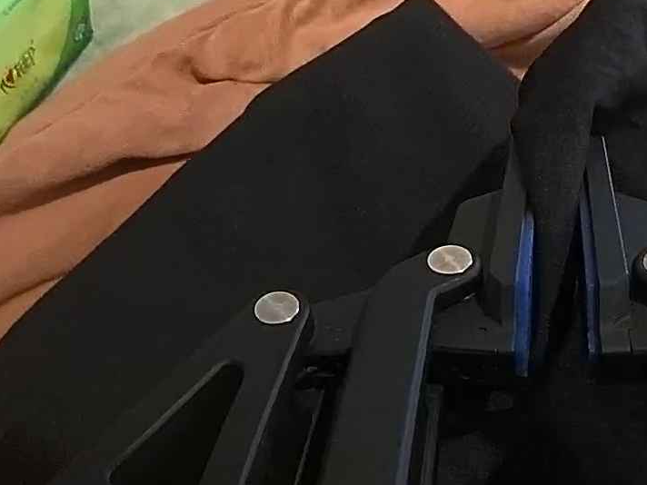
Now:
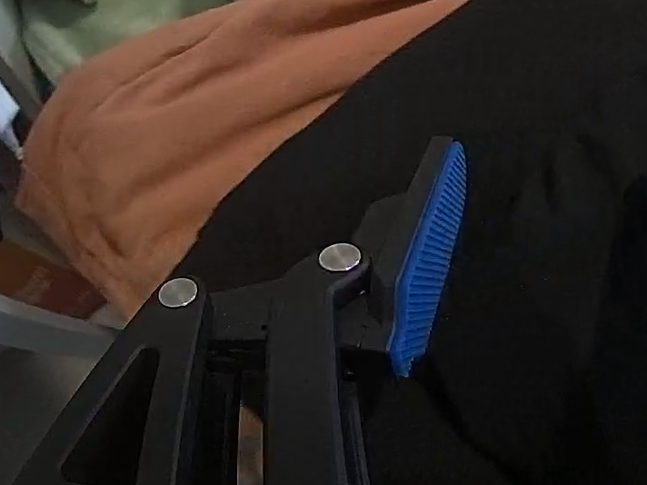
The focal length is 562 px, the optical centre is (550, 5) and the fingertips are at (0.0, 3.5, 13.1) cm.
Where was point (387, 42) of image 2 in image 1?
[88, 227]
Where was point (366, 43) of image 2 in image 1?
[62, 231]
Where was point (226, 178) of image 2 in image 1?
out of view
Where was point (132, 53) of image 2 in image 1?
out of view
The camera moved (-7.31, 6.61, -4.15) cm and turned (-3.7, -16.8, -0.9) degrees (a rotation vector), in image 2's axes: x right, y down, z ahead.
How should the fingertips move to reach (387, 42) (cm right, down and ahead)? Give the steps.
Same point in image 1: (88, 227)
Lens distortion: too large to triangulate
Depth by eye ≈ 27.1 cm
Right of the camera ≈ -8.1 cm
Down from the camera ≈ 1.8 cm
From the fingertips = (right, down, depth) - fingertips = (-8.1, 1.8, 27.1) - (0.0, 3.5, 13.1) = (-8.1, -1.7, 14.0) cm
If I closed now, would that point be between the fingertips? no
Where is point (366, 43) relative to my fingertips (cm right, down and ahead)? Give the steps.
Same point in image 1: (62, 231)
Lens distortion: too large to triangulate
Depth by eye ≈ 26.5 cm
Right of the camera ≈ -9.0 cm
Down from the camera ≈ 1.8 cm
From the fingertips = (right, down, depth) - fingertips = (-9.0, 1.8, 26.5) - (0.0, 3.5, 13.1) = (-9.0, -1.7, 13.4) cm
If I closed now, would that point be between the fingertips? no
